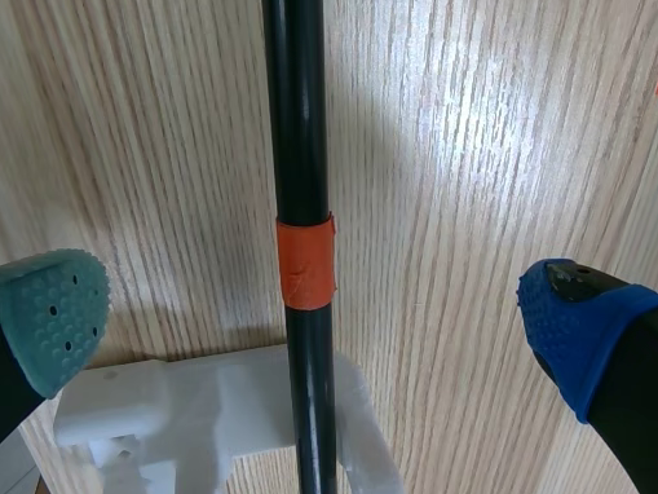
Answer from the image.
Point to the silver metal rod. can't see any silver metal rod
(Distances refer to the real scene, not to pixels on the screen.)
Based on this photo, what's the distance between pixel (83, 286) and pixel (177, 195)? about 3.6 centimeters
